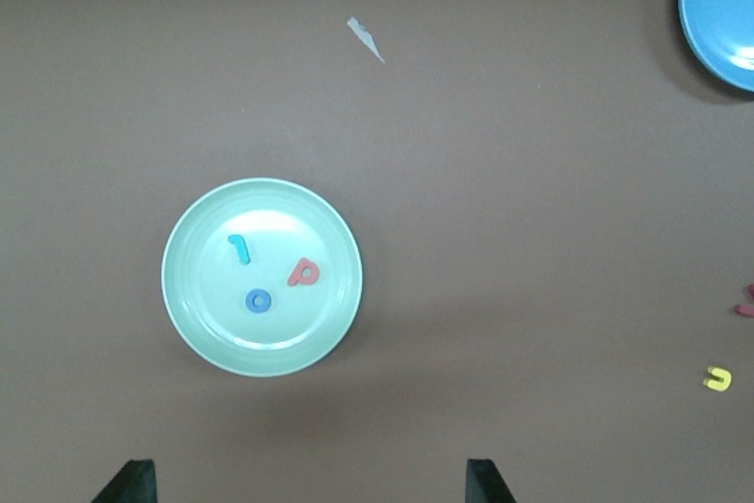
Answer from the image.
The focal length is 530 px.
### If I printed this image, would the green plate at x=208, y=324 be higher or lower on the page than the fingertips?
Higher.

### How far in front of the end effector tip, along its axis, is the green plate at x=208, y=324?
Approximately 0.368 m.

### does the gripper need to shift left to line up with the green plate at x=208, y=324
Yes.

